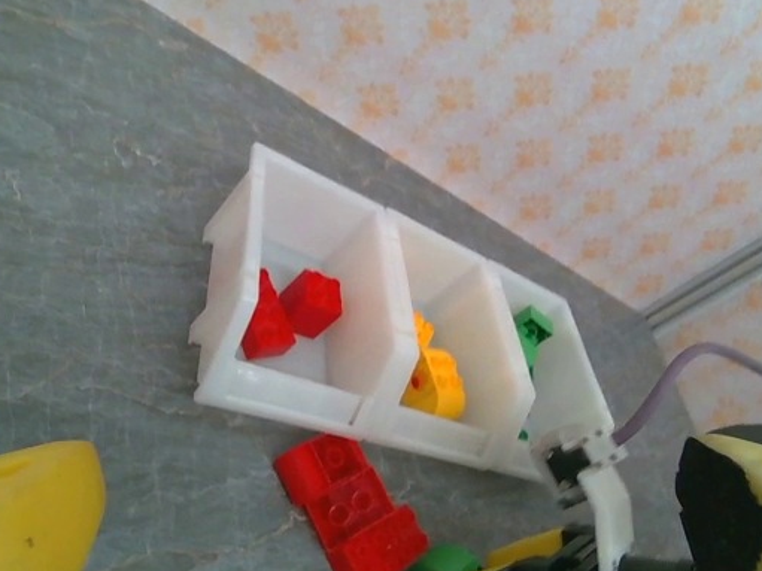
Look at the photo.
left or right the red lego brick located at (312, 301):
left
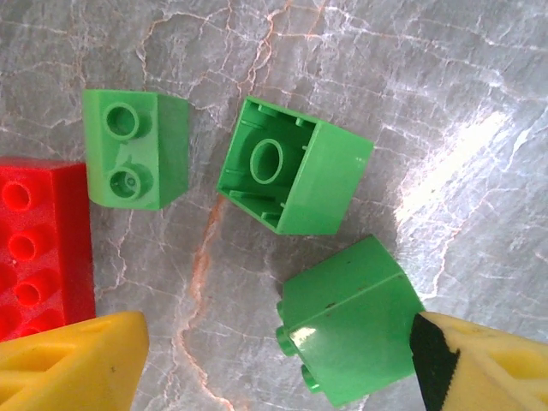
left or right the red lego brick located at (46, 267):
left
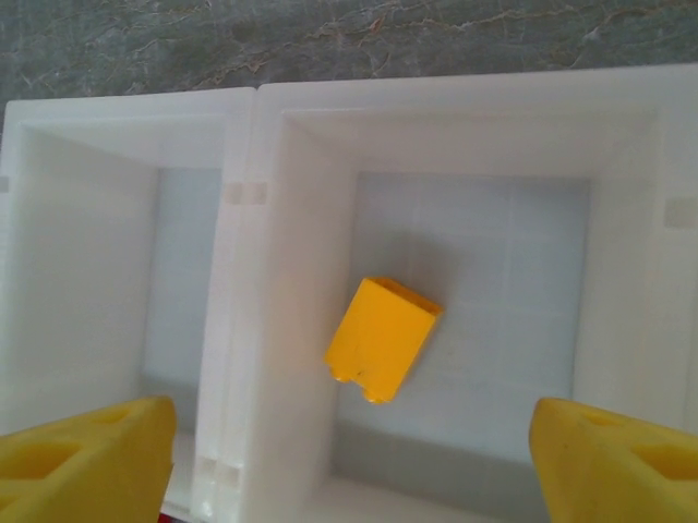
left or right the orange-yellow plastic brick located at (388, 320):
right
